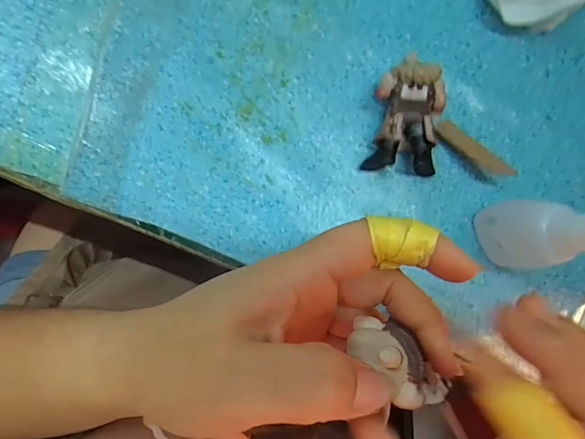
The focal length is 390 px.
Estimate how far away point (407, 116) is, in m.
0.190
